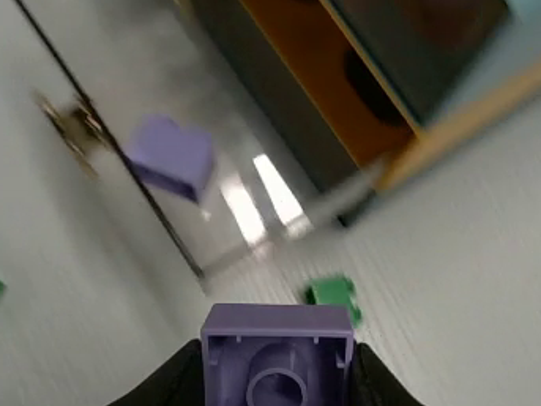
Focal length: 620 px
Question: If the wrist camera rolled 180 degrees about its lens axis, on which side of the lavender lego @ (171, 158) would the green lego @ (335, 289) appear, right or left?
[A] left
[B] right
Answer: A

Question: If a robot misplaced the lavender lego @ (171, 158) onto the green lego @ (335, 289)'s location, which direction in the image fixes it, left or right?
[A] left
[B] right
Answer: A

Question: If you pan a magnifier upward starting at the photo's bottom edge, which of the lavender lego @ (171, 158) or the green lego @ (335, 289) does it pass over first?
[A] the green lego
[B] the lavender lego
Answer: A

